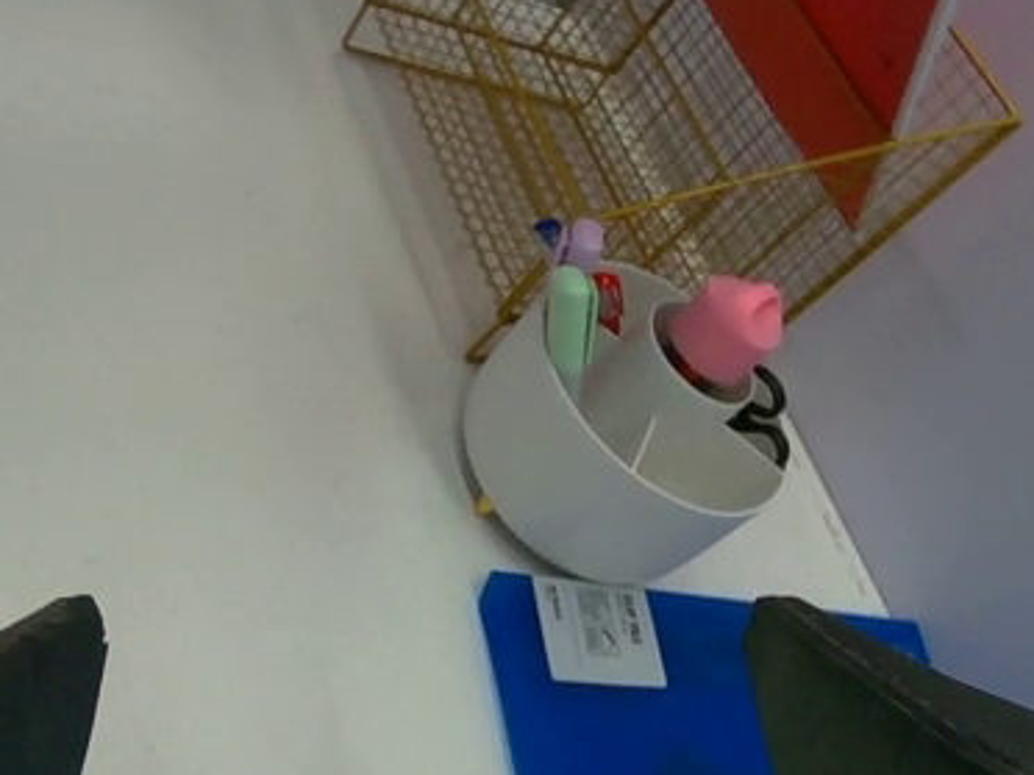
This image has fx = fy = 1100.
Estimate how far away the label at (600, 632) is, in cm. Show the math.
Physical size ~ 4.9 cm
Opposite edges: (600, 587), (600, 684)
Apparent size = 684 - 587 = 97 px
Distance from the camera = focal length * physical size / apparent size = 1100 * 4.9 / 97 = 55.6 cm
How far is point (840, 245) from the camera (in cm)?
69.0
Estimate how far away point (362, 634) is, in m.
0.47
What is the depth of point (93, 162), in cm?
54.4
